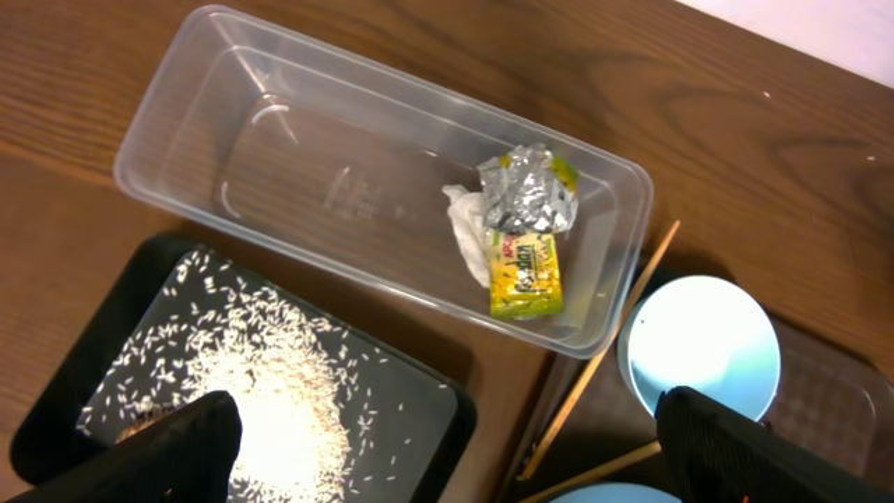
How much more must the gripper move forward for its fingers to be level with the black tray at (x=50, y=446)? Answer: ~6.1 inches
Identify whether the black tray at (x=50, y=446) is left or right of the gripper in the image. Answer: left
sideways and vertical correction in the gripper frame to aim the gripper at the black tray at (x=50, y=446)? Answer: left: 11.1 inches, down: 7.5 inches
